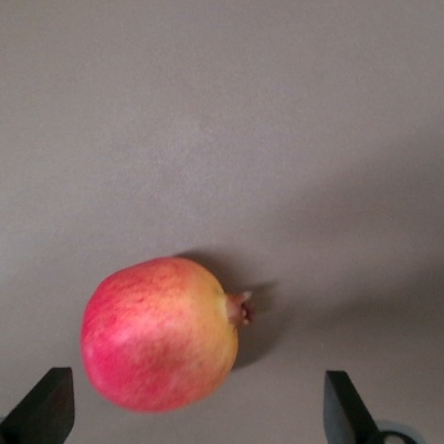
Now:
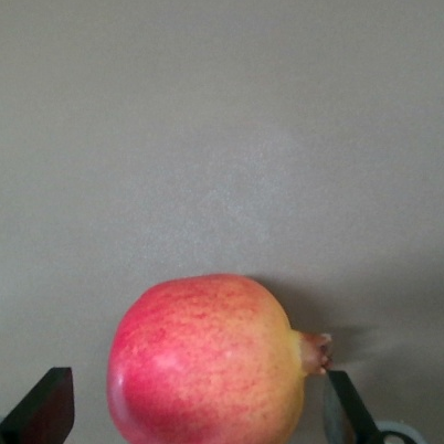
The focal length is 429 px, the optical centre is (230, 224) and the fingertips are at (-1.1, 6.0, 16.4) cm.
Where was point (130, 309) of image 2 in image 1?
[90, 301]
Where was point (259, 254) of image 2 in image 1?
[192, 232]
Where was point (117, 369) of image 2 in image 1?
[86, 349]
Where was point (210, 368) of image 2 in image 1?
[153, 338]
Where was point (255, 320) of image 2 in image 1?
[183, 295]
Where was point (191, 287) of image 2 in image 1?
[133, 276]
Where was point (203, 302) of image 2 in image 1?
[142, 288]
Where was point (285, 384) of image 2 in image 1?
[214, 338]
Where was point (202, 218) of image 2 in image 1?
[140, 209]
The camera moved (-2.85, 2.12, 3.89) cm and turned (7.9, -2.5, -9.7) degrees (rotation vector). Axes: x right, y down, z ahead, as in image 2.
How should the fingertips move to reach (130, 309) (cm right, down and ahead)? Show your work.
In image 1: (90, 301)
Lens distortion: small
Without the rotation = (90, 301) rotated by (-7.9, 2.5, 9.7) degrees = (90, 338)
Shift in x = 90 − 130 = -40 px
Pixels from centre = 90 − 230 = -140 px
Depth = (focal length × move right − pixels from centre × move ahead) / shift = (429 × (-2.85) − (-140) × 3.89) / (-40) = (-1222.65 − (-544.6)) / (-40) = -678.05 / (-40) = 17.0 cm
Right of the camera = (x − centre x) × depth / focal length = (130 − 230) × 17.0 / 429 = -4.0 cm
Down from the camera = (y − centre y) × depth / focal length = (309 − 224) × 17.0 / 429 = 3.4 cm
Offset = (right, down, depth) − fingertips = (-4.0, 3.4, 17.0) − (-1.1, 6.0, 16.4) = (-2.9, -2.6, 0.6) cm
Between the fingers? no
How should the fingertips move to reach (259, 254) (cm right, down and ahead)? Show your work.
In image 1: (192, 232)
Lens distortion: small
Without the rotation = (192, 232) rotated by (-7.9, 2.5, 9.7) degrees = (205, 286)
Shift in x = 205 − 259 = -54 px
Pixels from centre = 205 − 230 = -25 px
Depth = (focal length × move right − pixels from centre × move ahead) / shift = (429 × (-2.85) − (-25) × 3.89) / (-54) = (-1222.65 − (-97.25)) / (-54) = -1125.4 / (-54) = 20.8 cm
Right of the camera = (x − centre x) × depth / focal length = (259 − 230) × 20.8 / 429 = 1.4 cm
Down from the camera = (y − centre y) × depth / focal length = (254 − 224) × 20.8 / 429 = 1.5 cm
Offset = (right, down, depth) − fingertips = (1.4, 1.5, 20.8) − (-1.1, 6.0, 16.4) = (2.5, -4.5, 4.4) cm
Between the fingers? no
